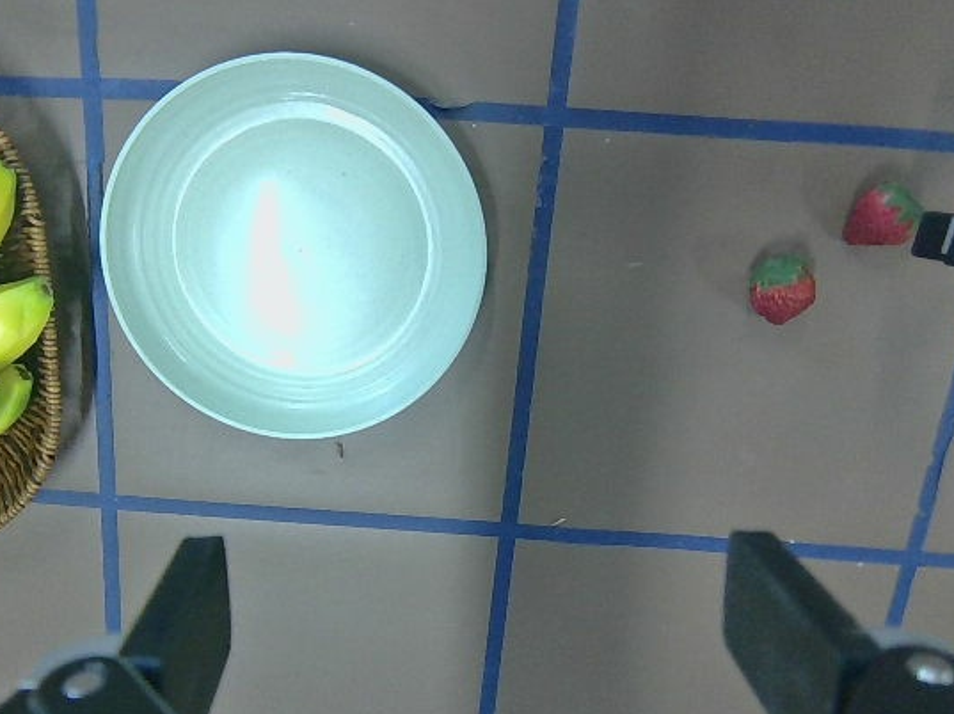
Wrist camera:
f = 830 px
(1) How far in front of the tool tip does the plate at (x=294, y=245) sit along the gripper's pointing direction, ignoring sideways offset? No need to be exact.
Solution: 29cm
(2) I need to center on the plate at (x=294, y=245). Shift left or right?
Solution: left
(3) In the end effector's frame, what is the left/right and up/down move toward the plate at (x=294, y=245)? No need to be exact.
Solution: left 8cm, up 3cm
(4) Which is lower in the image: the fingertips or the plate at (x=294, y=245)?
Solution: the fingertips
